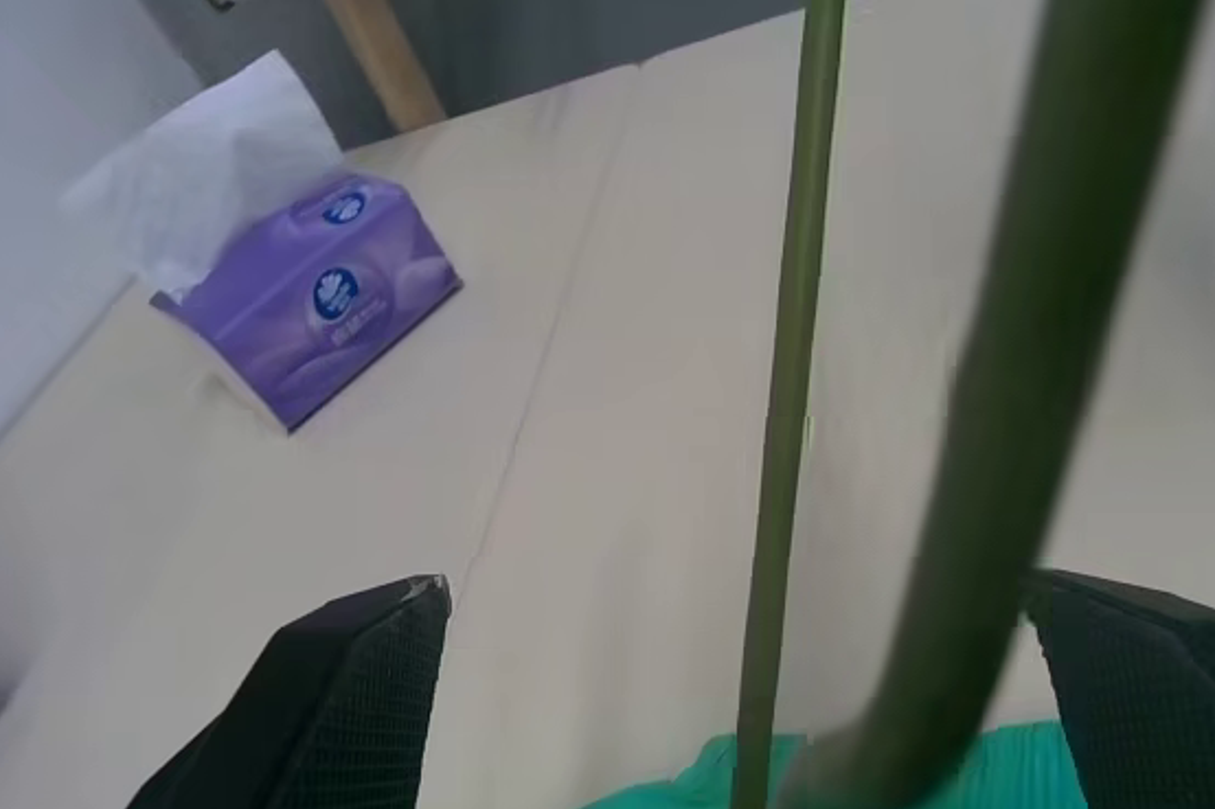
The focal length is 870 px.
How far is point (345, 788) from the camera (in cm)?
7.1
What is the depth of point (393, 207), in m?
0.401
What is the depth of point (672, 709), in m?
0.244
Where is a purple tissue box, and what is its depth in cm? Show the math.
Location: (319, 290)
Endpoints: (223, 363), (415, 206)
Span in the image = sqrt((415 - 223)^2 + (363 - 206)^2) = 248 px
Physical span ≈ 11.5 cm
Distance from the camera = focal length * physical span / span in the image = 870 * 11.5 / 248 = 40.3 cm
